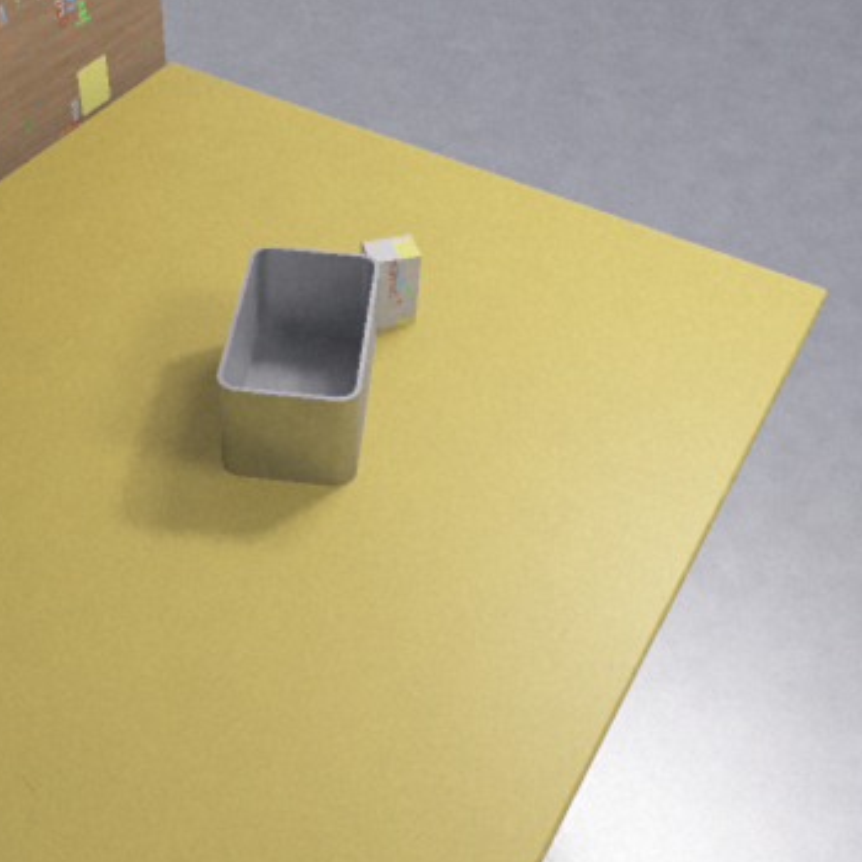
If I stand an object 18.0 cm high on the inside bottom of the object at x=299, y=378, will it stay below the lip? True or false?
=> false
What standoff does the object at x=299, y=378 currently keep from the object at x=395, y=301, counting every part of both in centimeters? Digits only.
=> 1.2
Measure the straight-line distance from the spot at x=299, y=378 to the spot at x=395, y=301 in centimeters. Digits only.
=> 12.5
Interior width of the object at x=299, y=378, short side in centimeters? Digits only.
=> 11.3
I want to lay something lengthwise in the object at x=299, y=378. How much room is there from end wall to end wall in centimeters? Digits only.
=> 18.7
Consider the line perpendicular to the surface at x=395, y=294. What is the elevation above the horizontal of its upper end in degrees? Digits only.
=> 0
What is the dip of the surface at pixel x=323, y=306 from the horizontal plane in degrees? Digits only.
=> 90
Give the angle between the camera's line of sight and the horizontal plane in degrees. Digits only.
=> 46
